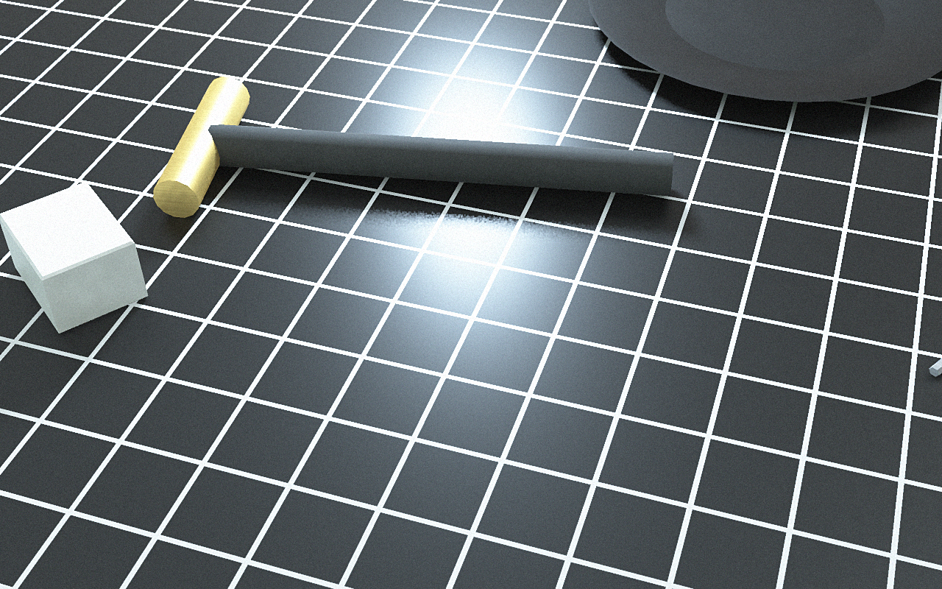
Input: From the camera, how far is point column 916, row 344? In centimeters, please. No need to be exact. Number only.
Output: 64
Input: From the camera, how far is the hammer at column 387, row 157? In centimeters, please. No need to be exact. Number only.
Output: 73
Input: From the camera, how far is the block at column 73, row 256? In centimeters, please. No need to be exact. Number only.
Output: 64
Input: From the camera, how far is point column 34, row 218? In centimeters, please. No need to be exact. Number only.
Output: 67
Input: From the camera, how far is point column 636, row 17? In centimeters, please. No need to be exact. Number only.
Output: 87
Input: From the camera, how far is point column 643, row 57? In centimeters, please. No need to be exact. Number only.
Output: 82
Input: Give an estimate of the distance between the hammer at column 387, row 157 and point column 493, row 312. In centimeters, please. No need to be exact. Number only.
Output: 13
